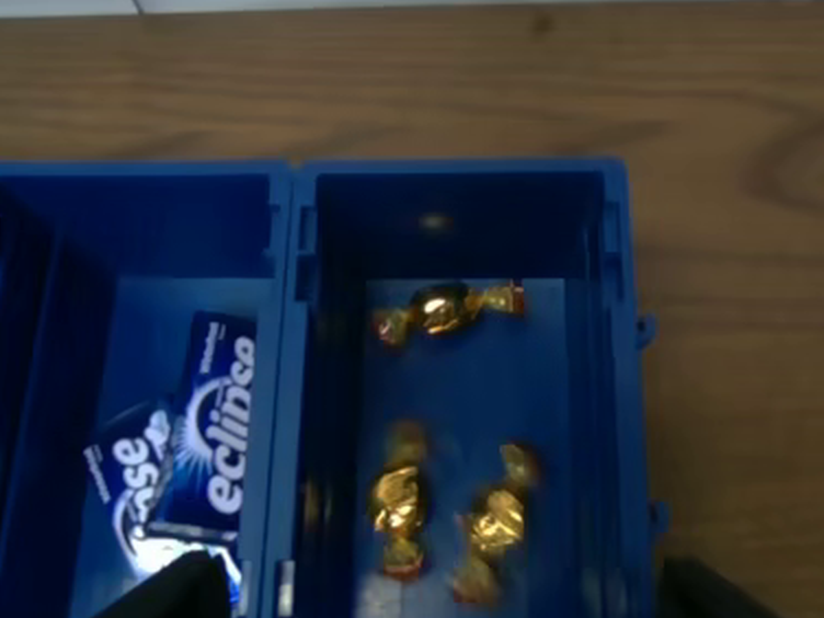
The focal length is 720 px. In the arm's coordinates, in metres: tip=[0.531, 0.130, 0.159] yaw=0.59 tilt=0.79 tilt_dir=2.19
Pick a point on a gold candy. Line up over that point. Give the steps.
Gold candy: pixel (445, 307)
Where the gripper would land: (465, 558)
Error right in the image ≈ -0.008 m
Error up in the image ≈ 0.092 m
Image right, in the arm's axes = (cos(yaw), sin(yaw)) = (cos(0.59), sin(0.59)) = (0.831, 0.556)
Image up, in the arm's axes = (-sin(yaw), cos(yaw)) = (-0.556, 0.831)
Move = error right × image right + error up × image up = -0.008 × (0.831, 0.556) + 0.092 × (-0.556, 0.831) = (-0.058, 0.072) m
New position = tip + move = (0.531, 0.130) + (-0.058, 0.072) = (0.473, 0.202) m
Distance to move = √((-0.058)² + 0.072²) = 0.092 m
Already lined up (within 0.02 m)? 0.092 ≥ 0.02, so no
